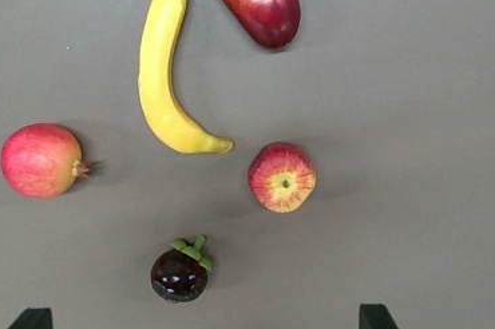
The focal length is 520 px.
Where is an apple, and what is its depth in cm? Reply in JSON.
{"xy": [281, 175], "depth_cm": 51.4}
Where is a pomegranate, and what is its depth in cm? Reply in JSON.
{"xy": [40, 155], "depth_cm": 50.6}
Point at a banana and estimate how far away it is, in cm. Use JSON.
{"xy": [179, 133], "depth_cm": 53.8}
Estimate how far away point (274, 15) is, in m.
0.495
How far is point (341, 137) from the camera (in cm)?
56.6
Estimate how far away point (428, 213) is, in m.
0.581
